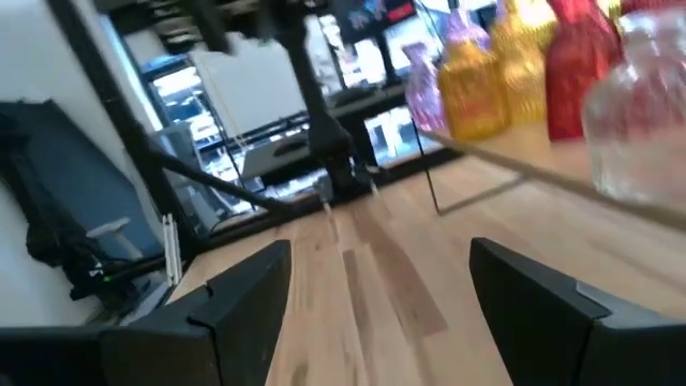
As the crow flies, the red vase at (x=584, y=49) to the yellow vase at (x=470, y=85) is 0.10 meters.
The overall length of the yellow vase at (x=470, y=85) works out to 0.09 meters.
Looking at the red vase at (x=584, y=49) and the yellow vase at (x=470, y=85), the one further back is the yellow vase.
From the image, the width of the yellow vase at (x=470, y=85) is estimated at 0.06 meters.
